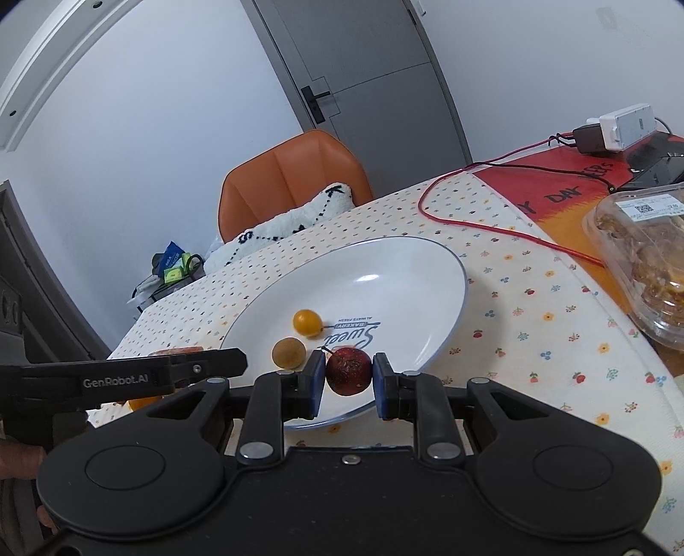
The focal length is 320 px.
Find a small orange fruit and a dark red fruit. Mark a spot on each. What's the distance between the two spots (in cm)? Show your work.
Small orange fruit: pixel (307, 323), depth: about 26.5 cm
Dark red fruit: pixel (347, 369), depth: about 12.4 cm
Offset in the image plane: about 3.5 cm
Depth offset = 26.5 - 12.4 = 14.1 cm
Distance = sqrt(offset in the image plane^2 + depth offset^2) = sqrt(3.5^2 + 14.1^2) = 14.5 cm
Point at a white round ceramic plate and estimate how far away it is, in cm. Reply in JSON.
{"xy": [393, 296], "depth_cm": 27.2}
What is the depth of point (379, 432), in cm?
17.6
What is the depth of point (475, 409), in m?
0.078
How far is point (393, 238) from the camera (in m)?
0.294
